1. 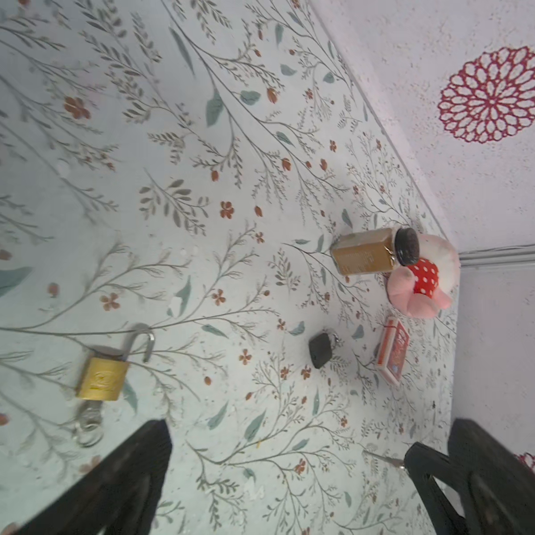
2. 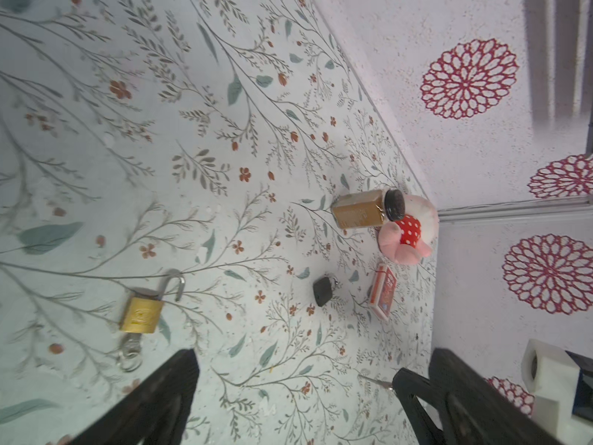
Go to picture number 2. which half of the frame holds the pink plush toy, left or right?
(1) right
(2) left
(1) right
